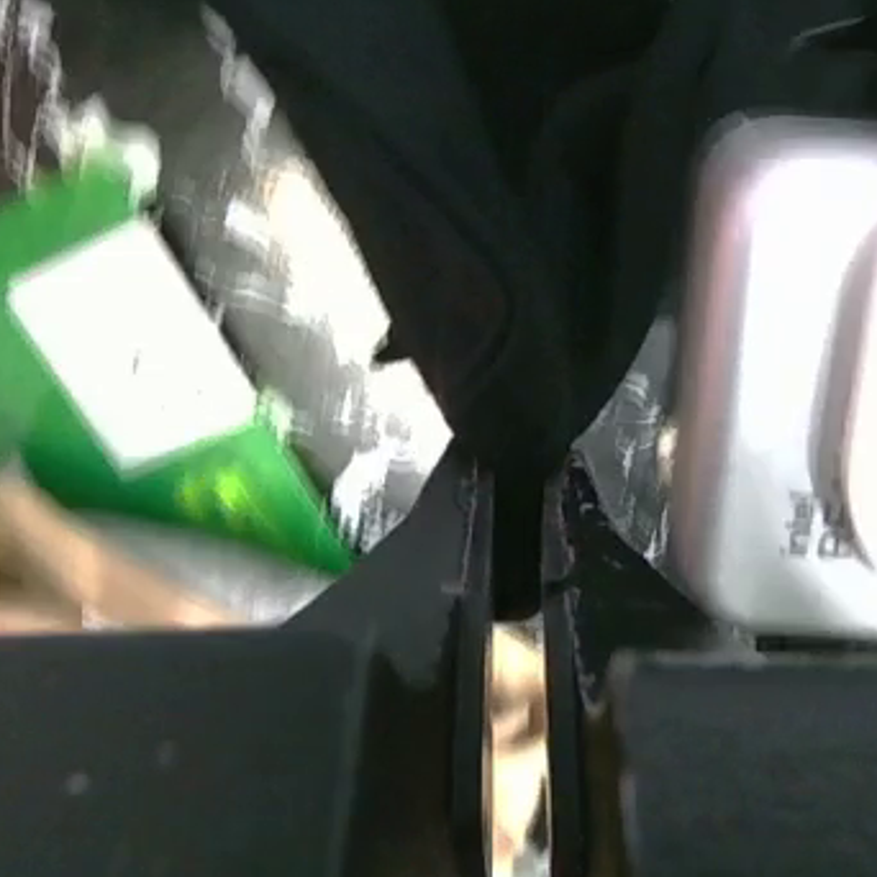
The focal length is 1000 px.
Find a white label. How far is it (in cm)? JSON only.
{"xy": [114, 316], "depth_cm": 32.2}
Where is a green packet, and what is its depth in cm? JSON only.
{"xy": [39, 329], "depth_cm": 32.3}
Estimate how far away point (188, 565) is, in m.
0.33
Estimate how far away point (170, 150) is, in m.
0.32
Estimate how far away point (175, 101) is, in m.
0.32
